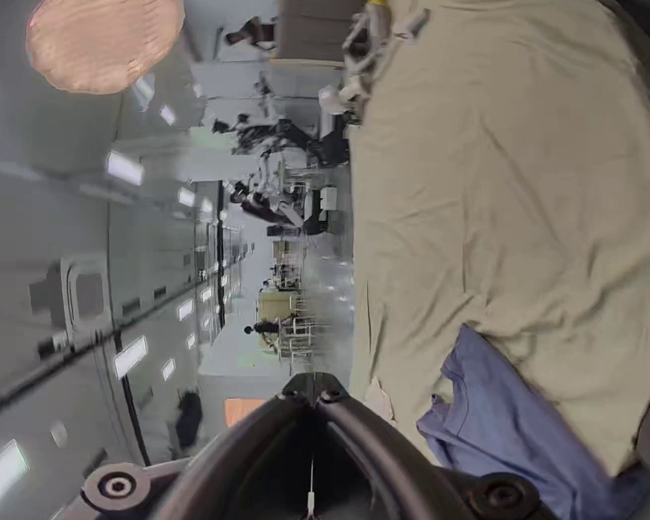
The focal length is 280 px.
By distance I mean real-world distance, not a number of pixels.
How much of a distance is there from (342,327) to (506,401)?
3.051m

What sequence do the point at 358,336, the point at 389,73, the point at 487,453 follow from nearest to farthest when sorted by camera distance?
the point at 487,453 < the point at 389,73 < the point at 358,336

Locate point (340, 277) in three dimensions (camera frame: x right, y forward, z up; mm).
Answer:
(192, 3444, -217)

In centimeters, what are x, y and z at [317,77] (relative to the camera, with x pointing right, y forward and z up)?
(-7.9, 285.7, 215.6)

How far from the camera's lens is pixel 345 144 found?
2729 millimetres

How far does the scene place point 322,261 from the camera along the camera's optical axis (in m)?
4.649

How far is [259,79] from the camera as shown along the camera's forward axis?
8.060ft

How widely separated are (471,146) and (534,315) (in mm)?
306

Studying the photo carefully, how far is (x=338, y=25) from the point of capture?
2.995ft

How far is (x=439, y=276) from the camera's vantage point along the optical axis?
0.554m

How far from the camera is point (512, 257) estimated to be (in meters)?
0.356

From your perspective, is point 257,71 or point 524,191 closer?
point 524,191

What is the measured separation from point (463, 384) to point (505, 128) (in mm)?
437

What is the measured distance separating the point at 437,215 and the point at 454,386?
1.142ft

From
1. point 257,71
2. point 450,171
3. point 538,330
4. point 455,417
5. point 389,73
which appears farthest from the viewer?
point 257,71

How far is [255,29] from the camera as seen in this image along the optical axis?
10.565ft

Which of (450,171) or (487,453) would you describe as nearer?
(487,453)

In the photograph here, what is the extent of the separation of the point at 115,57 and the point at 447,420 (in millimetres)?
2016

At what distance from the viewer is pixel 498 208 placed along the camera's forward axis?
38.2 centimetres

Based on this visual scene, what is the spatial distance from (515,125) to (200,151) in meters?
6.689

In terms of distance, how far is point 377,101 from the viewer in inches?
33.83

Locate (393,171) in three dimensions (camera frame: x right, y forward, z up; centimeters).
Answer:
(20.1, 77.9, 25.8)

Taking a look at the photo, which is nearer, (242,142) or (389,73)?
(389,73)
